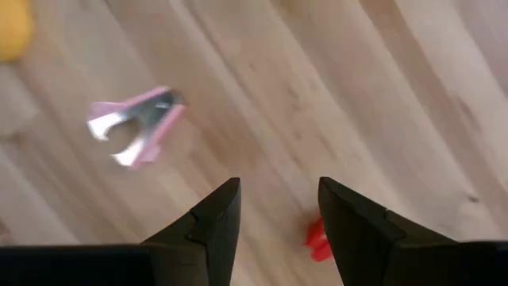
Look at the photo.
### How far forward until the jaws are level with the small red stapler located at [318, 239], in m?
about 0.046 m

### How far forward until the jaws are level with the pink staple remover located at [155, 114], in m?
about 0.078 m

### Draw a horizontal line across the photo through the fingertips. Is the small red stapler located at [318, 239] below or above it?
below

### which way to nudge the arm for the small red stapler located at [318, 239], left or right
right

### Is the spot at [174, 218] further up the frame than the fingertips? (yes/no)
no

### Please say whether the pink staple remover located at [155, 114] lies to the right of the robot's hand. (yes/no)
no

